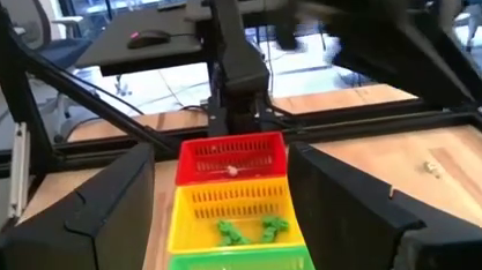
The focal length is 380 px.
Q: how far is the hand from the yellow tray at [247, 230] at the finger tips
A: It's 40.1 centimetres.
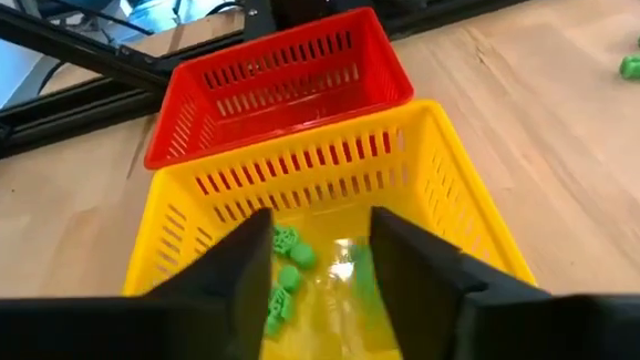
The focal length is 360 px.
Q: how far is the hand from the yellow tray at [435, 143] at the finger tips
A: It's 8.6 centimetres.
